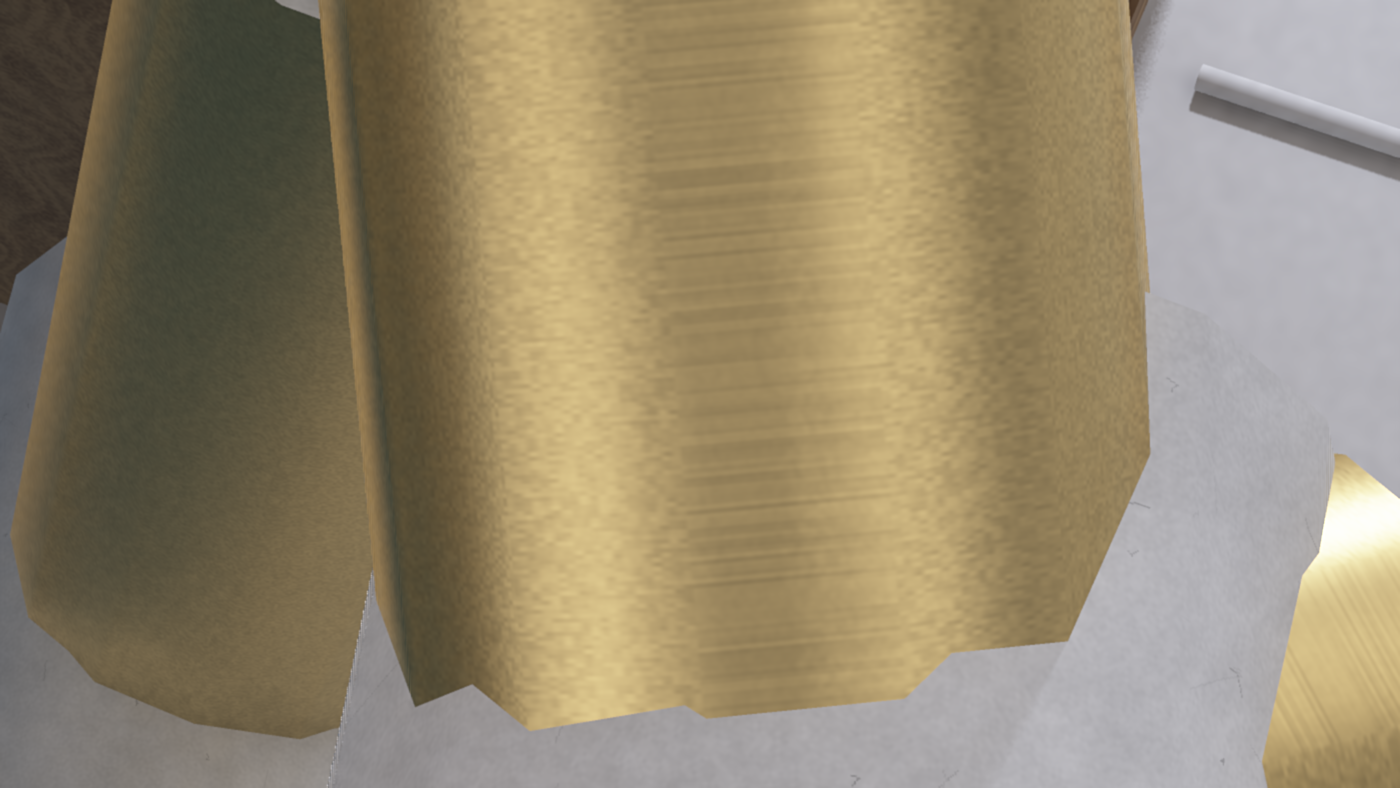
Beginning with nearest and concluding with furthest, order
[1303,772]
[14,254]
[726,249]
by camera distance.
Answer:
[726,249] → [1303,772] → [14,254]

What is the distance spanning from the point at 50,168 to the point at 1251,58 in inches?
12.03

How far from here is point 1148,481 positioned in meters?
0.342

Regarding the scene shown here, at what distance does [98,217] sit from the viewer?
48.7cm

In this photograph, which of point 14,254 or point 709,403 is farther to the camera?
point 14,254

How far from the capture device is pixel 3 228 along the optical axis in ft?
2.617

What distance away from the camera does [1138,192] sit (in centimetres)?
35.3

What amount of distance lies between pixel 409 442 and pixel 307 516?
17.4cm

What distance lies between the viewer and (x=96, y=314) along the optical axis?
49.9cm

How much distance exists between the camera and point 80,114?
73.4cm

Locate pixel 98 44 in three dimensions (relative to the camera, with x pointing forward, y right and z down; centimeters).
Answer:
(70.5, -12.5, -7.2)

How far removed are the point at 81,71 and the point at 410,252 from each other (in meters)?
0.401

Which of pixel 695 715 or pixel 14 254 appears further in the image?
pixel 14 254

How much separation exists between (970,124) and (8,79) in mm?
449

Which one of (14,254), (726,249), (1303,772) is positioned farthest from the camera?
(14,254)

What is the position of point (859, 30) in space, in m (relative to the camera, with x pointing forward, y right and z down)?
(0.316, 0.015, -0.034)

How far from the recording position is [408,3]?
0.329 metres

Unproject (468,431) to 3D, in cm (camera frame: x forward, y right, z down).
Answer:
(33.0, -2.2, 0.4)

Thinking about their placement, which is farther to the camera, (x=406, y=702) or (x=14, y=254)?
(x=14, y=254)

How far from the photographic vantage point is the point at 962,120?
1.056ft

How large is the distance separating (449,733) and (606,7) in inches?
2.90

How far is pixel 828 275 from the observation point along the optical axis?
318 mm
